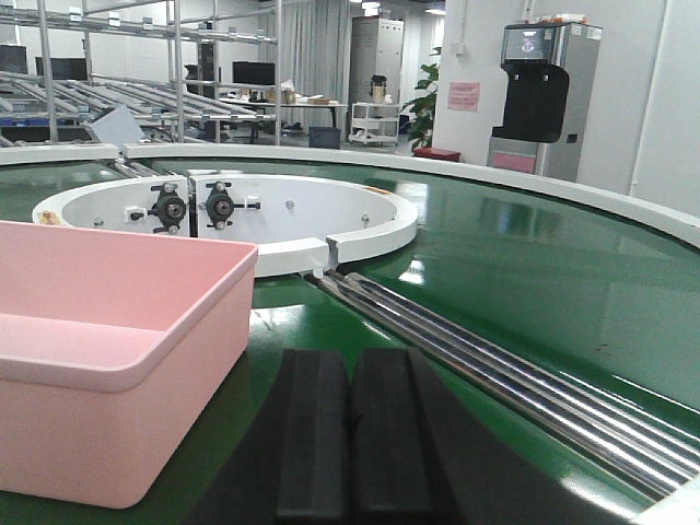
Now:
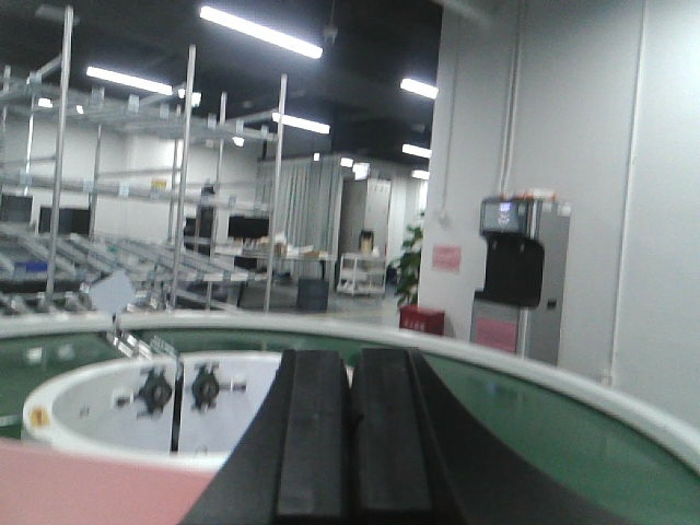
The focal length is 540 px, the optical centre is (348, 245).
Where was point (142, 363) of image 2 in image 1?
[153, 180]
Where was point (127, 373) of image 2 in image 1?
[138, 187]
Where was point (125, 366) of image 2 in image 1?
[135, 181]
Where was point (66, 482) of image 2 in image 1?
[79, 258]
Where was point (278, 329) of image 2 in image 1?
[290, 158]
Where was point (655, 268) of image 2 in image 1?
[687, 94]
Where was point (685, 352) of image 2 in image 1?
out of view
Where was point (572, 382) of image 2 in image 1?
[596, 192]
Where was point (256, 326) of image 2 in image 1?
[267, 155]
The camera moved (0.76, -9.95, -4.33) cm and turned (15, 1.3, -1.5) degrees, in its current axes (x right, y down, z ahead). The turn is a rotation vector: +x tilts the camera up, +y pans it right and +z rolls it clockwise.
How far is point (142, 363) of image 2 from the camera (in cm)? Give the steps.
Match in image 1: (153, 180)
Lens distortion: small
Without the rotation = (153, 180) rotated by (-15, -1.3, 1.5) degrees = (139, 317)
Disparity in y = 317 − 363 = -46 px
Pixels from centre = 317 − 245 = 72 px
Depth = (focal length × move down − pixels from centre × move ahead) / disparity = (540 × (-9.95) − 72 × (-4.33)) / (-46) = (-5373 − (-311.76)) / (-46) = -5061.24 / (-46) = 110.0 cm
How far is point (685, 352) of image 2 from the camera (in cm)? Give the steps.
Match in image 1: out of view, so can't triangulate
Estimated depth ≈ 274.0 cm
